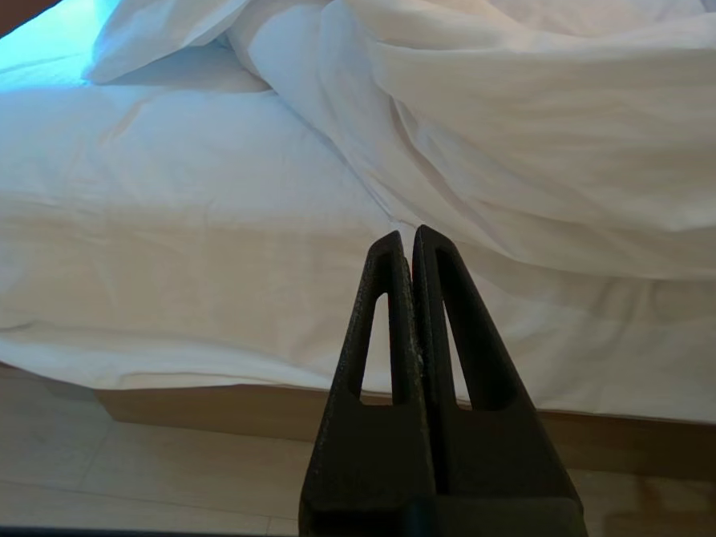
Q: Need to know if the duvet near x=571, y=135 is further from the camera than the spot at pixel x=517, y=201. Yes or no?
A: no
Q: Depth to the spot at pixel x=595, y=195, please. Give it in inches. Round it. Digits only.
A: 13
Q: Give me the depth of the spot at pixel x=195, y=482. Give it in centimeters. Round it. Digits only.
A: 86
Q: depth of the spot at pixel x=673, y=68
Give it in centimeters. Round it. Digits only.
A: 26
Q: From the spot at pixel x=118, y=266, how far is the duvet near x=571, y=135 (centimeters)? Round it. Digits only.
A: 48
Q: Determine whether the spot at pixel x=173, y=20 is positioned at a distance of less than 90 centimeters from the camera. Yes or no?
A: yes
